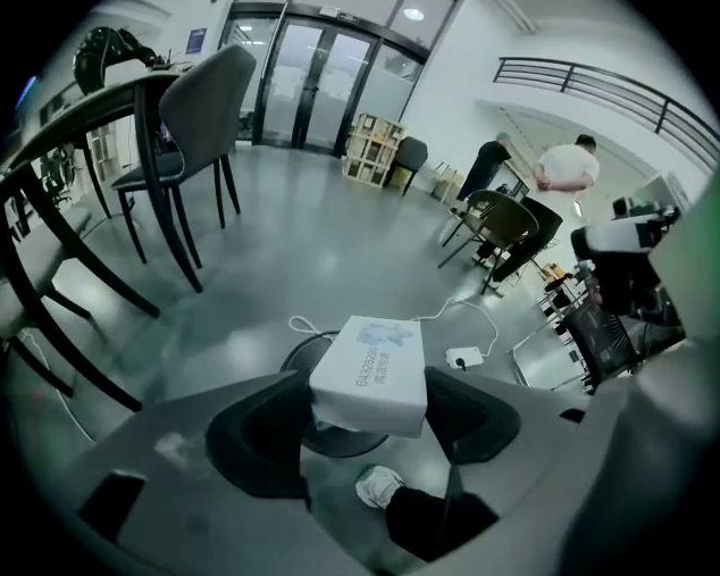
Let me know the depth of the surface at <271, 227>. 92.6 centimeters.
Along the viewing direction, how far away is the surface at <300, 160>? 207.6 centimeters.
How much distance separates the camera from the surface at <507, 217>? 82.9 centimeters.
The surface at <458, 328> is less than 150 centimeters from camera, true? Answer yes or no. Yes.
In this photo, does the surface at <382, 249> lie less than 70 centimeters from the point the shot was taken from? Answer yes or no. No.
